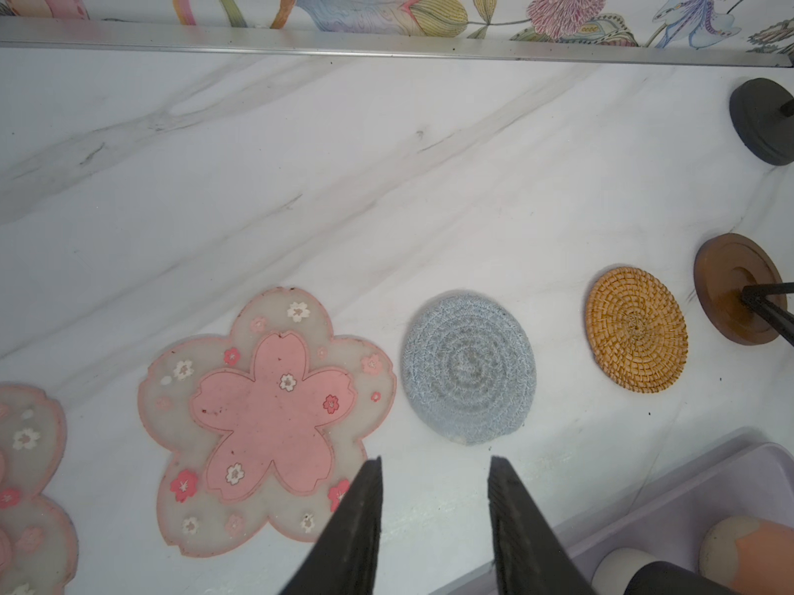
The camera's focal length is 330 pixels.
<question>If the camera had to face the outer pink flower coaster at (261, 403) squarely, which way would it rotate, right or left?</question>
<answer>left</answer>
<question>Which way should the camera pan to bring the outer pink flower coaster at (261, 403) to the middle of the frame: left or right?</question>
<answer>left</answer>
